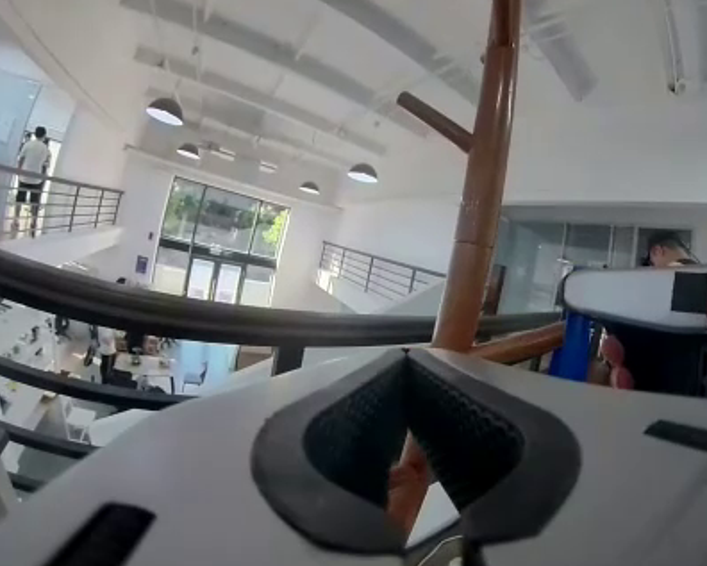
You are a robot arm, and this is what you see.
Report the depth value at the spot at pixel (220,168). Answer in metres. -> 5.42 meters
depth check: the spot at pixel (375,40) beyond the spot at pixel (193,61)? -> No
I'd like the distance from the camera to the spot at pixel (277,143). Answer in metres. -> 5.35 meters
Camera distance of the spot at pixel (227,227) in metres? -> 5.97 meters
Now find how far the spot at pixel (193,61) is from the spot at pixel (247,68). Answer in metres. -> 0.93 meters
